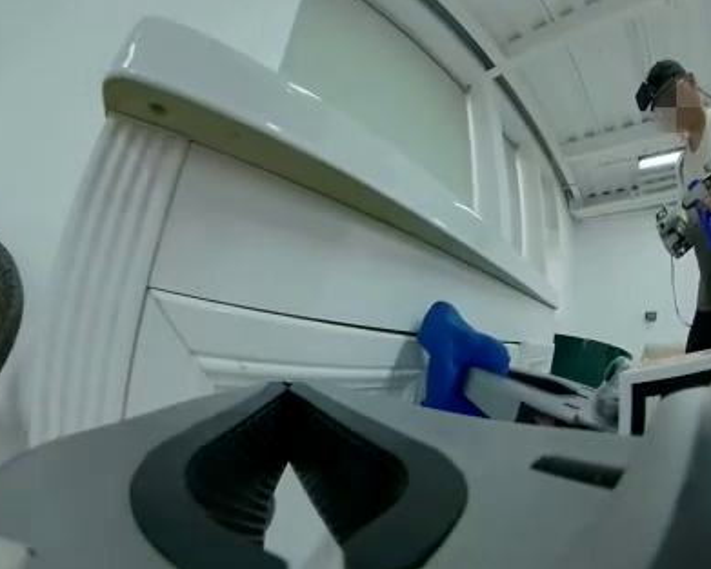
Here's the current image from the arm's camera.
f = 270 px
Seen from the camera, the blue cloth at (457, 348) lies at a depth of 9.8 in.
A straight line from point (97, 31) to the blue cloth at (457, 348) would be 38.9 in long.
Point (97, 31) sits 12.4 in from the camera.
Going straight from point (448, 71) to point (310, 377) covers 99.1 in.
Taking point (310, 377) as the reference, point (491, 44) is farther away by 55.9 in.
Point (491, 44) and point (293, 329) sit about 101.5 in from each other.
